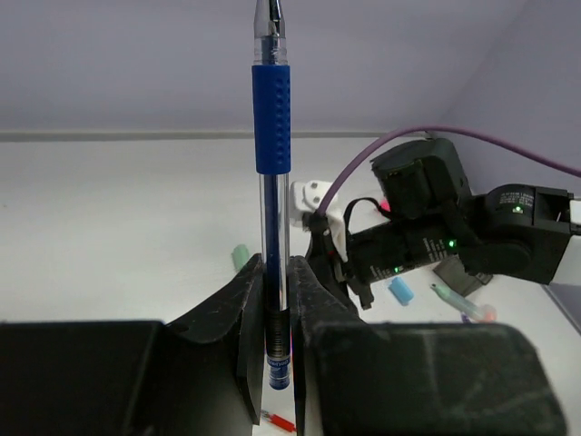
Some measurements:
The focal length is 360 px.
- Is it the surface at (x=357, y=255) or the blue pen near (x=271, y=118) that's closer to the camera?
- the blue pen near (x=271, y=118)
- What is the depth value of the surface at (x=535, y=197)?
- 308 millimetres
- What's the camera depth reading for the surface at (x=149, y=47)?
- 572 millimetres
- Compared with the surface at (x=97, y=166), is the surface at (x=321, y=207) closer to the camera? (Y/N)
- Y
